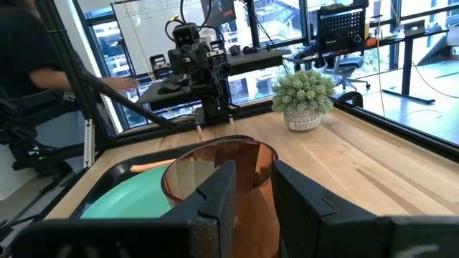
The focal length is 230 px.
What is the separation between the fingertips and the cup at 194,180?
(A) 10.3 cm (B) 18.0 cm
(A) 10.3 cm
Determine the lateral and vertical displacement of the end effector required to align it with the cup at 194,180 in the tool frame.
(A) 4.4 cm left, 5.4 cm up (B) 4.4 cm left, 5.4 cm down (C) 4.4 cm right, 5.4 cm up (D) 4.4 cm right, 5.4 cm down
(B) 4.4 cm left, 5.4 cm down
